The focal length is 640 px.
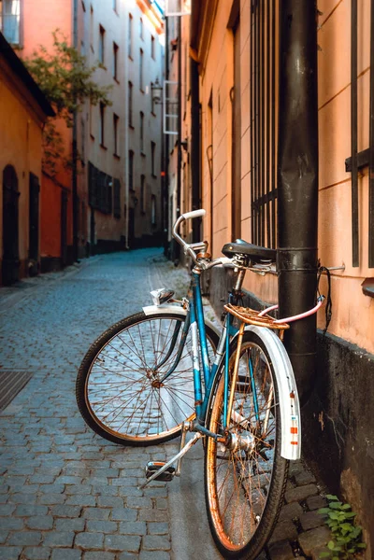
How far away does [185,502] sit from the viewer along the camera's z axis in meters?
2.92

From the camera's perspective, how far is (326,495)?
265 centimetres

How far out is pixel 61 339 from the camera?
6.90m

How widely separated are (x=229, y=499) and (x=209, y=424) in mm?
312

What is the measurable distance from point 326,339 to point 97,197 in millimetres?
23504

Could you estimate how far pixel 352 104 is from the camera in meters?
2.44

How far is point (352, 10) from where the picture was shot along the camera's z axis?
2.43m

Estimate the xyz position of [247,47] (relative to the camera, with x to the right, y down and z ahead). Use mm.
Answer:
(511, -1978, 5426)

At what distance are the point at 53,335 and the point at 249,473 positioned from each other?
4959mm

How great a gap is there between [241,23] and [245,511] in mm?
4714

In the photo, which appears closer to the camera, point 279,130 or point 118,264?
point 279,130

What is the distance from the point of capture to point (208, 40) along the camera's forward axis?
10.1 m

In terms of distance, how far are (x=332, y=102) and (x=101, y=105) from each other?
25031 mm

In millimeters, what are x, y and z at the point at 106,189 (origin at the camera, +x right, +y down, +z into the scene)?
(-3435, -3872, 27172)

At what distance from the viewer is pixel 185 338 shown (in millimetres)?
3336

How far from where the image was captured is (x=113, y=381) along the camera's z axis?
361cm

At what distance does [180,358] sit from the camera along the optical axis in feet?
11.5

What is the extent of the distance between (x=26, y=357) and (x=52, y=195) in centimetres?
1271

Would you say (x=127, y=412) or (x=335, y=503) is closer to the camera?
(x=335, y=503)

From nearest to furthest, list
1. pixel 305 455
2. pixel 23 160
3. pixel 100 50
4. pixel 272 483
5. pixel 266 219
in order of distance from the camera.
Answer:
pixel 272 483 → pixel 305 455 → pixel 266 219 → pixel 23 160 → pixel 100 50

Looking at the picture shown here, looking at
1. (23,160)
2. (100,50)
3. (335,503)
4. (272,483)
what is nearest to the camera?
(272,483)

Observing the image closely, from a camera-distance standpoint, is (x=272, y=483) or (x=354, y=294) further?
(x=354, y=294)

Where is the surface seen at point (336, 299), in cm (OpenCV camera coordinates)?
(64, 8, 276)
